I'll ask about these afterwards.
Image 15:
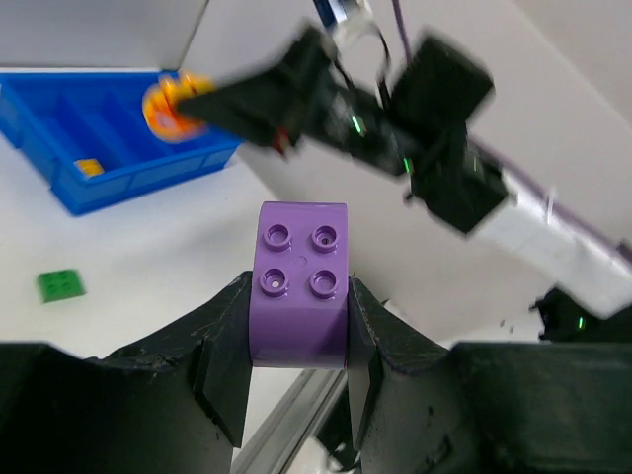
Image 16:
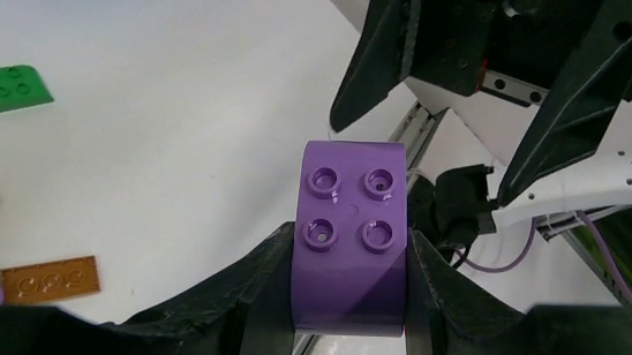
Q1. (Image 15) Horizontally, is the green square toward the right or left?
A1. Left.

